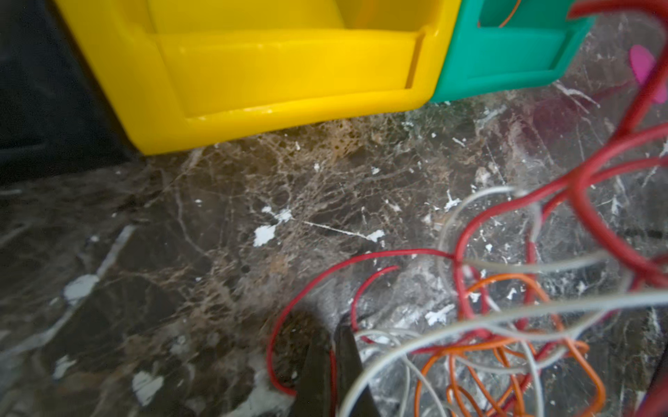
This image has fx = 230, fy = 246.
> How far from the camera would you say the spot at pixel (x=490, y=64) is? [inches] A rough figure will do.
about 5 inches
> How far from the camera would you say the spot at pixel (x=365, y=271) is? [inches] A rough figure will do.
about 5 inches
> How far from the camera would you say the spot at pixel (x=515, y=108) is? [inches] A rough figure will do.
about 7 inches
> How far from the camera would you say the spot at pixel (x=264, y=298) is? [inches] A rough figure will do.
about 4 inches
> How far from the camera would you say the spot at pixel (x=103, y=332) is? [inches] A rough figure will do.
about 3 inches
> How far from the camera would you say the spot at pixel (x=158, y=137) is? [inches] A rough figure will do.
about 3 inches
